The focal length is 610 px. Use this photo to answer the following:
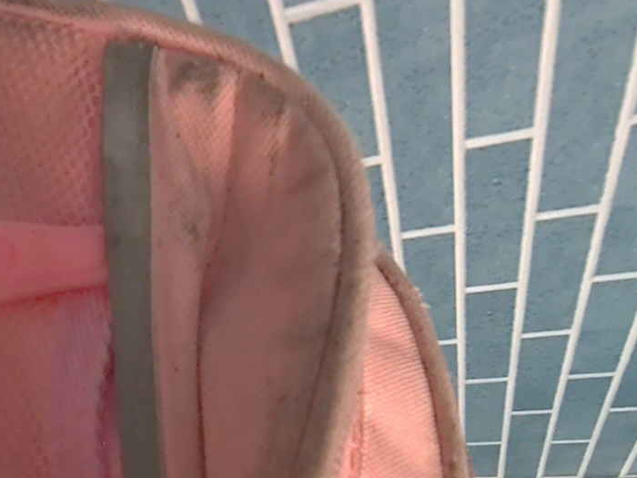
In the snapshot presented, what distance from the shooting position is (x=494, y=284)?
45.7 centimetres

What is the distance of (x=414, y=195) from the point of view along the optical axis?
1.308 ft

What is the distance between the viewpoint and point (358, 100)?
13.91 inches

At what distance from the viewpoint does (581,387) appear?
1.822 feet

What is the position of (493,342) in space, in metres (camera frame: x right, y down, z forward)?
(0.137, 0.083, 0.510)

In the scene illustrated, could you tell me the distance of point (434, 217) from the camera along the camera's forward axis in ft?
1.351

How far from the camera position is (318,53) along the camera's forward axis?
0.335 meters

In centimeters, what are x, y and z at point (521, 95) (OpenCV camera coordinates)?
(10.1, -6.4, 35.0)

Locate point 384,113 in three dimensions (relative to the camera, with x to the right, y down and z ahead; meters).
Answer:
(0.032, -0.059, 0.357)

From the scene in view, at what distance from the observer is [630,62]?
1.107ft

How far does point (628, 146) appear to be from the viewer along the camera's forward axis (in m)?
0.372

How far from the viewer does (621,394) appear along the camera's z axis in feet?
1.836
